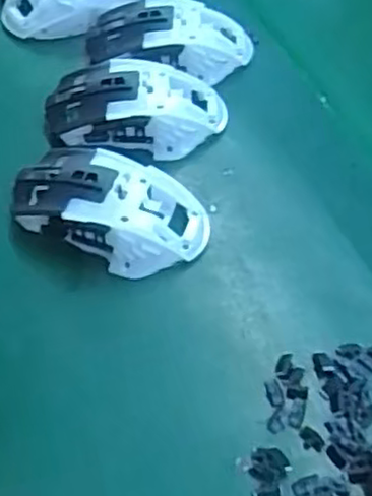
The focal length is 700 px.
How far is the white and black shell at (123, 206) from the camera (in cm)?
41.6
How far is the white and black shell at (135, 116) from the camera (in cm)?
46.4
